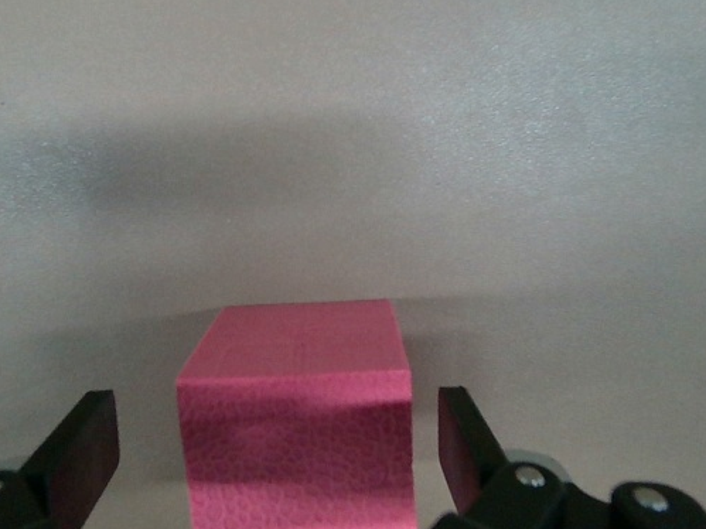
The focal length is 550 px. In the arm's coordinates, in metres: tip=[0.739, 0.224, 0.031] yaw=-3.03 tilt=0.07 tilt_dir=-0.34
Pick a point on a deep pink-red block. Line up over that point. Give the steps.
Deep pink-red block: at (293, 392)
Where the gripper would land: (277, 396)
Gap right in the picture ≈ 0.008 m
Gap up in the picture ≈ 0.014 m
Picture right, in the arm's axes = (cos(yaw), sin(yaw)) = (cos(-3.03), sin(-3.03)) = (-0.994, -0.111)
Picture up, in the arm's axes = (-sin(yaw), cos(yaw)) = (0.111, -0.994)
Move = gap right × picture right + gap up × picture up = 0.008 × (-0.994, -0.111) + 0.014 × (0.111, -0.994) = (-0.006, -0.015) m
New position = tip + move = (0.739, 0.224) + (-0.006, -0.015) = (0.733, 0.209) m
Distance to move = √((-0.006)² + (-0.015)²) = 0.016 m
Lined up before moving (within 0.02 m)? 0.016 < 0.02, so yes
